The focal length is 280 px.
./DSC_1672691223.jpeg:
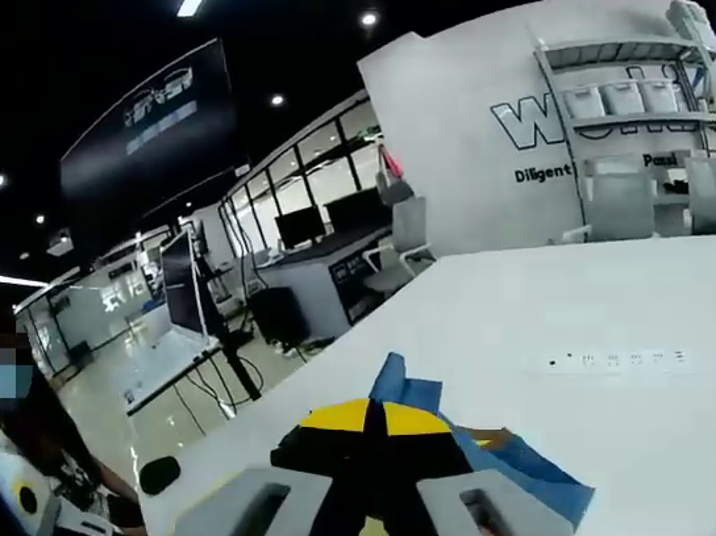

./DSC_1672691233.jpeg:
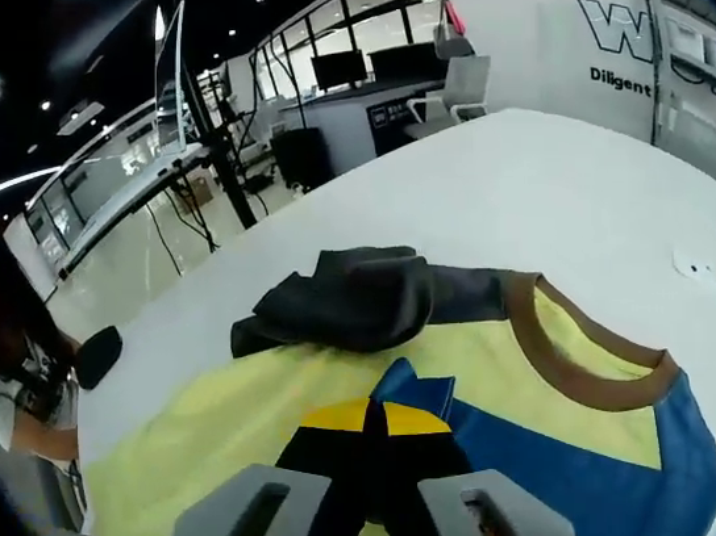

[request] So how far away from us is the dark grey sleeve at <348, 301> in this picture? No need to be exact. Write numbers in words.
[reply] seventeen centimetres
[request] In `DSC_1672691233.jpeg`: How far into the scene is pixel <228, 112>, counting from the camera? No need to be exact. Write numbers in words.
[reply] two hundred thirty-nine centimetres
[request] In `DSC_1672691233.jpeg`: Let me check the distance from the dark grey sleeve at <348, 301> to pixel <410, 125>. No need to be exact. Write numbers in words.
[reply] two hundred ten centimetres
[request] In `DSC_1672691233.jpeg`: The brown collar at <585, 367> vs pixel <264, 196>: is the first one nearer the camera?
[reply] yes
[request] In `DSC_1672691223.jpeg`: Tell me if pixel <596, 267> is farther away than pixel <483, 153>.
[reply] no
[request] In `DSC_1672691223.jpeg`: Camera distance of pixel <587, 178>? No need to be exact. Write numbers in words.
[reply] one hundred twenty-six centimetres
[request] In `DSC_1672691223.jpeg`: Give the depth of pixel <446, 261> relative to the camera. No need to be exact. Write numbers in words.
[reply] ninety-eight centimetres
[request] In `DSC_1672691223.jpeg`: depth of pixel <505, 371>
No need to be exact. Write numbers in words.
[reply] thirty-six centimetres
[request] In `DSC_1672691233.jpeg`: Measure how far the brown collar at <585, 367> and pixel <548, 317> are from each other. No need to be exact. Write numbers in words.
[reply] four centimetres
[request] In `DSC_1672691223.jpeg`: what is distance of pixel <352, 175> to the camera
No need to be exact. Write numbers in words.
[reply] three hundred eighty centimetres
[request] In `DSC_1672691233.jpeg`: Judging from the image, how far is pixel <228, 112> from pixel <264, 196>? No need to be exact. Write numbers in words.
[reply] one hundred nine centimetres
